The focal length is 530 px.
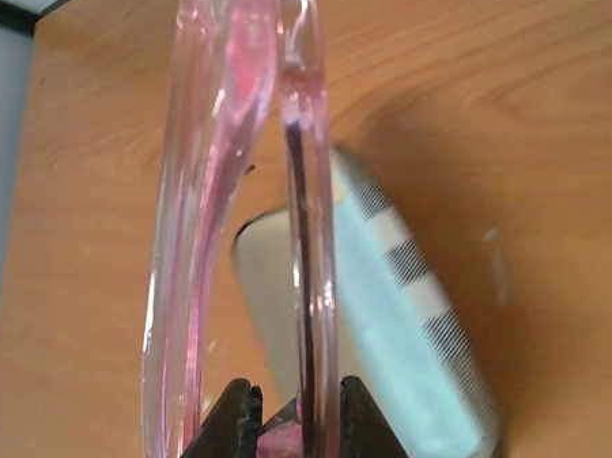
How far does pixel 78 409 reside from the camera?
0.476 meters

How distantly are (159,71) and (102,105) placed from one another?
10.1 centimetres

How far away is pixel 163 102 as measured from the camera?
0.439 metres

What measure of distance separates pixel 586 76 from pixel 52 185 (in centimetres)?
52.9

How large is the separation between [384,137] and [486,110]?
57 mm

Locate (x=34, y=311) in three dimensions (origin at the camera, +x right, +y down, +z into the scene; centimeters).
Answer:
(-29.4, 9.0, 56.5)

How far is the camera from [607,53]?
218 mm

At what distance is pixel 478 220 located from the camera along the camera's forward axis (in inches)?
9.75

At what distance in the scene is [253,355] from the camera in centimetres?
33.5

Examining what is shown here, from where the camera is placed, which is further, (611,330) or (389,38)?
(389,38)

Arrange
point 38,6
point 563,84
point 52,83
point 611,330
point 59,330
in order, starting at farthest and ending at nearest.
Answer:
point 38,6 > point 52,83 > point 59,330 > point 563,84 > point 611,330

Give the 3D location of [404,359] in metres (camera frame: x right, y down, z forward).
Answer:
(0.045, 0.060, 0.248)

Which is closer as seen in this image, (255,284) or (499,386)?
(499,386)

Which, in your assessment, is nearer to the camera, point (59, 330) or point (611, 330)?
point (611, 330)

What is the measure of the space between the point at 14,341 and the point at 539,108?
0.592m

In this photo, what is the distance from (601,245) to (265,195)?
0.640ft

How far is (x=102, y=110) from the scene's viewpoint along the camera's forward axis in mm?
513

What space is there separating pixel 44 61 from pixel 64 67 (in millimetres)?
69

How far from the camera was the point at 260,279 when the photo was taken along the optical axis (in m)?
0.280

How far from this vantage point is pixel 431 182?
10.45 inches

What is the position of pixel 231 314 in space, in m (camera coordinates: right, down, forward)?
(-0.049, 0.056, 0.352)

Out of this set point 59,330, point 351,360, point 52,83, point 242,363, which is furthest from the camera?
point 52,83

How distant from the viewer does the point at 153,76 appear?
1.497ft
